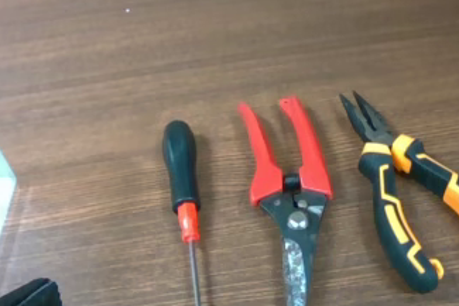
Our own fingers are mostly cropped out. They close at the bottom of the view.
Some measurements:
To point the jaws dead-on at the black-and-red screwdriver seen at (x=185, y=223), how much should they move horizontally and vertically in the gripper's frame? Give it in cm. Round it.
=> 6 centimetres to the left, 9 centimetres down
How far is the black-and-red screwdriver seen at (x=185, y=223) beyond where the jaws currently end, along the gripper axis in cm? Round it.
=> about 15 centimetres
